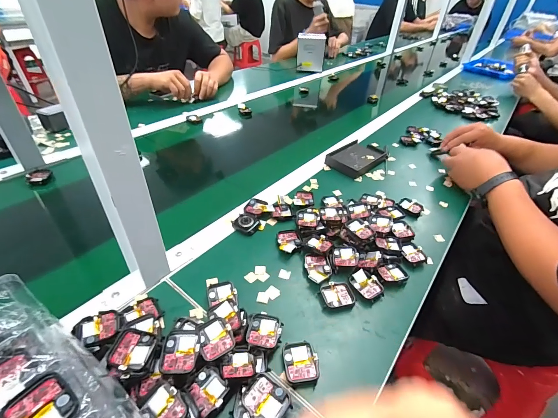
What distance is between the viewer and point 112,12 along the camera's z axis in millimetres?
900

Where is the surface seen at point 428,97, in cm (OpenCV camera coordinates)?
(57.9, -43.1, 112.3)

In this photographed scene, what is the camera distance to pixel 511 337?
0.610 meters

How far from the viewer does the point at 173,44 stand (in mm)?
1062

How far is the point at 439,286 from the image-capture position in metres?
0.672

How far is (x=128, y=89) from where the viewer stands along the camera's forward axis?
2.952ft

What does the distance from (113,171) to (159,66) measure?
0.948 metres

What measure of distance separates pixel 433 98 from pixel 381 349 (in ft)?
3.446

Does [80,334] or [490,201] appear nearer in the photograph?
[80,334]

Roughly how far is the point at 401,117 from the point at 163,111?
30.31 inches

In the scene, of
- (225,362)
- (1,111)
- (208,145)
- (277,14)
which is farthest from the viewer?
(277,14)

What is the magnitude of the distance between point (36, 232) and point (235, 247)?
503 mm

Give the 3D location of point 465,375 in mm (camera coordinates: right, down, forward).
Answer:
(661, 591, 1030)

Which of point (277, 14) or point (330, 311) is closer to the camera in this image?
point (330, 311)

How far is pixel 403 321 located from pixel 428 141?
59.8 cm

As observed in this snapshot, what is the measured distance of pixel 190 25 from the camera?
1.086 metres

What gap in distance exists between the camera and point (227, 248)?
470 millimetres

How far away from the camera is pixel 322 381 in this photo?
32.3cm

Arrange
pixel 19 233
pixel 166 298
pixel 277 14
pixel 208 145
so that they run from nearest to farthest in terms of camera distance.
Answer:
pixel 166 298
pixel 19 233
pixel 208 145
pixel 277 14

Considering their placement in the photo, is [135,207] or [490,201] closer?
[135,207]

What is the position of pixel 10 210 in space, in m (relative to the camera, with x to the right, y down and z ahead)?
(-0.551, 0.004, 0.598)

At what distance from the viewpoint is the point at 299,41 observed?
1.301 meters

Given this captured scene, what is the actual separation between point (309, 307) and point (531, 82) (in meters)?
1.401
